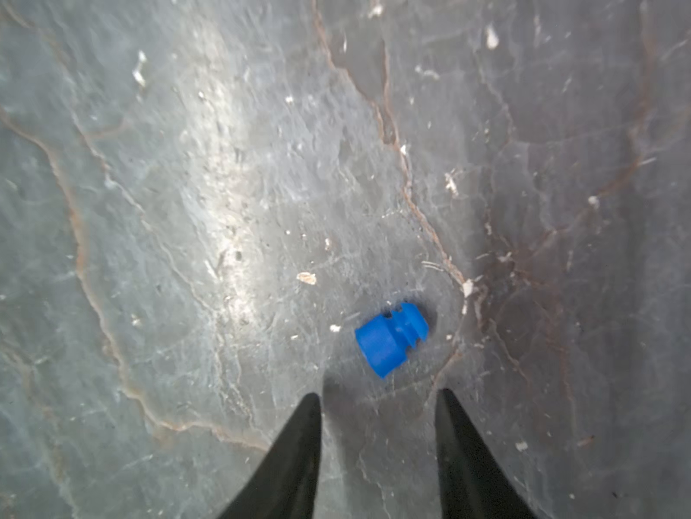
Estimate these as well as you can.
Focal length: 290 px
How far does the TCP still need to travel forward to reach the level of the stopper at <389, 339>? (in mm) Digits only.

11

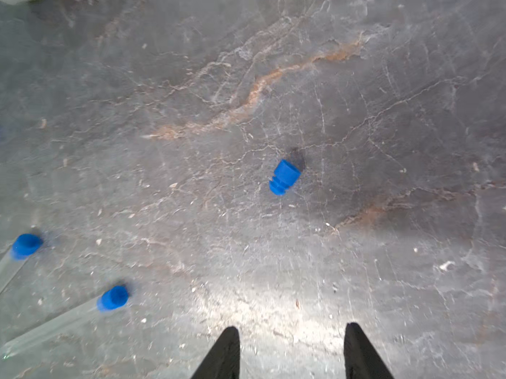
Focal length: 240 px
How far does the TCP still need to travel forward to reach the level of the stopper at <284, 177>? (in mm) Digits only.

90

